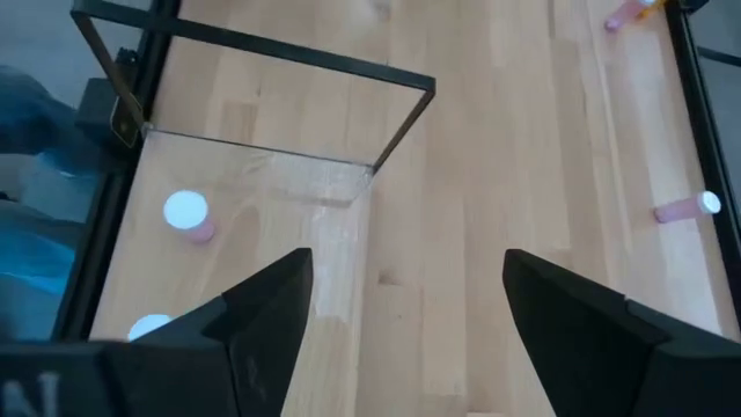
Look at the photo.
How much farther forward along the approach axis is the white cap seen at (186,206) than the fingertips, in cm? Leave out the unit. 13.4
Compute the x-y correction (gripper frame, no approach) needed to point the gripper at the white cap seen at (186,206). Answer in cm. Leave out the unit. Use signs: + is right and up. (-13.1, -3.1)
